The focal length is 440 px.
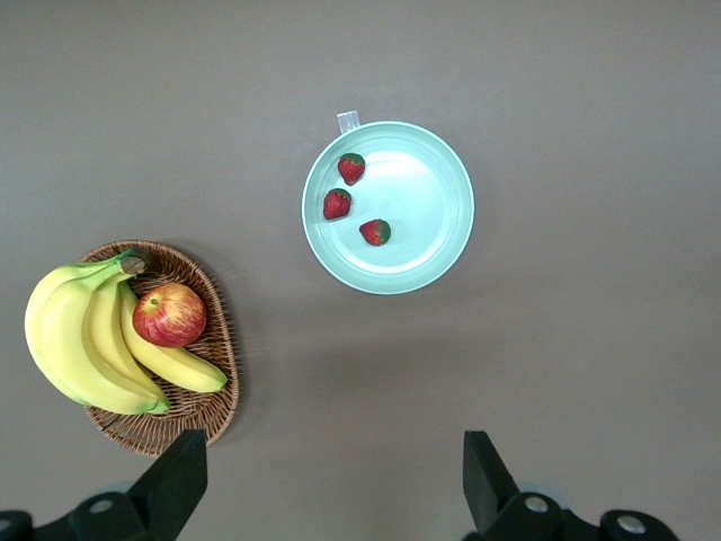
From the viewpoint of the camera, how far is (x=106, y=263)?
466mm

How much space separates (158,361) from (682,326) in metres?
0.639

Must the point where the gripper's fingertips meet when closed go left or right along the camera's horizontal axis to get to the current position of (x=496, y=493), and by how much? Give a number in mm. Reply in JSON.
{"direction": "right", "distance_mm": 45}

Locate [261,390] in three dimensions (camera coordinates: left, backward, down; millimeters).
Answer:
(133, -568, 150)

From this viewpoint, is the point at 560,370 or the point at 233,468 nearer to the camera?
the point at 560,370

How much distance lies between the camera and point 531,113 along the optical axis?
50.3 cm

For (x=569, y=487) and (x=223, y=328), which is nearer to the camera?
(x=223, y=328)

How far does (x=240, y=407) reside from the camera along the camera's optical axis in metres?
0.573

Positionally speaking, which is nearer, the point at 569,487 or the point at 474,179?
the point at 474,179

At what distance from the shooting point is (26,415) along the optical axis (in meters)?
0.585

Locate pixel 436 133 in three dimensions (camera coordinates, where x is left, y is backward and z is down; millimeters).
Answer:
(-85, -511, -166)

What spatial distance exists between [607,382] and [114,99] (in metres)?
0.700

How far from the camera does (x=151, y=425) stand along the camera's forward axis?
1.852 feet

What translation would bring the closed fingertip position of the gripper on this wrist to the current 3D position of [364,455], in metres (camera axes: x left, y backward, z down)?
(-0.011, -0.413, 0.177)

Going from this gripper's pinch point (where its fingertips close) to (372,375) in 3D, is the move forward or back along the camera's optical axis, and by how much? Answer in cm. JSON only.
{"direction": "forward", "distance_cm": 39.5}

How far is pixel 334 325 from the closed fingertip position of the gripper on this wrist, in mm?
388

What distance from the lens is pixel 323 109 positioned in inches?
20.11

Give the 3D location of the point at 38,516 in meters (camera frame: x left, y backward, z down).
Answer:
(0.456, -0.609, 0.338)

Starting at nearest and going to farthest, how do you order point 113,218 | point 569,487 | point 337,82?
point 337,82 < point 113,218 < point 569,487

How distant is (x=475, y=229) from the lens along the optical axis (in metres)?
0.526

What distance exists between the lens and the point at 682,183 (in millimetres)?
509

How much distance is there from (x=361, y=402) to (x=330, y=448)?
7.6 cm

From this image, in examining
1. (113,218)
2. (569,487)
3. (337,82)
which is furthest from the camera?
(569,487)

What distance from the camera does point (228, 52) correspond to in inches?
19.86

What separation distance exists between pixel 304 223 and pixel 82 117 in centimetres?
30.1

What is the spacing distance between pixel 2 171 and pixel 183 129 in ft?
0.766

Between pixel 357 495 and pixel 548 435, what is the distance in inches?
10.40
